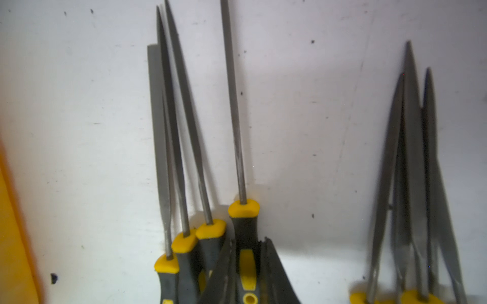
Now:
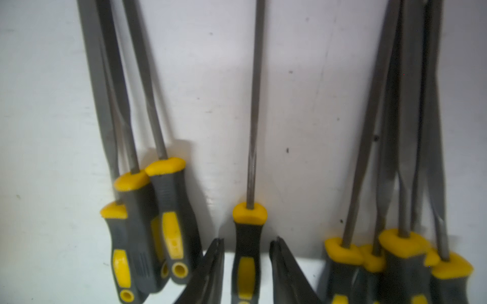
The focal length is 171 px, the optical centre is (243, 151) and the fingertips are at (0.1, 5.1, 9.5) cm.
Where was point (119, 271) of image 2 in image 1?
out of view
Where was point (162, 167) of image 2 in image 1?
[209, 231]
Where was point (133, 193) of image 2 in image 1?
[186, 254]
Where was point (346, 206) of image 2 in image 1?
[368, 266]
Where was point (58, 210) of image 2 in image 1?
[113, 259]
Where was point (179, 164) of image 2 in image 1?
[223, 228]
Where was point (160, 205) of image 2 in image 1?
[207, 264]
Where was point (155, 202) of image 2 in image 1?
[202, 259]
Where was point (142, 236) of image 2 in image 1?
[190, 290]
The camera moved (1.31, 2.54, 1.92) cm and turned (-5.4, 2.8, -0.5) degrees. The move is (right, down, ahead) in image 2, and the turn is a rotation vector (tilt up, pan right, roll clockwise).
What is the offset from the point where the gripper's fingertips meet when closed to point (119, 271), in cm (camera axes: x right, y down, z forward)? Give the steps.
Same point in image 1: out of view, so can't triangulate
Estimated depth ≈ 9.2 cm
Right of the camera ≈ -6.7 cm
Down from the camera ≈ 6.1 cm
Offset = (right, down, depth) - fingertips = (-6.7, 6.1, 9.2) - (0.1, 5.1, 9.5) = (-6.8, 1.0, -0.3) cm
If I closed now, would that point be between the fingertips? no
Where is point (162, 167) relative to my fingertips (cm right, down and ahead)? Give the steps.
Same point in image 1: (209, 231)
Lens distortion: small, but non-square pixels can throw off triangulation
Estimated depth ≈ 7.6 cm
Right of the camera = (x - centre x) · depth / focal length = (162 - 243) · 7.6 / 171 = -3.6 cm
Down from the camera = (y - centre y) · depth / focal length = (167 - 151) · 7.6 / 171 = 0.7 cm
Offset = (right, down, depth) - fingertips = (-3.6, 0.7, 7.6) - (0.1, 5.1, 9.5) = (-3.7, -4.4, -1.9) cm
If I closed now, would that point be between the fingertips? no
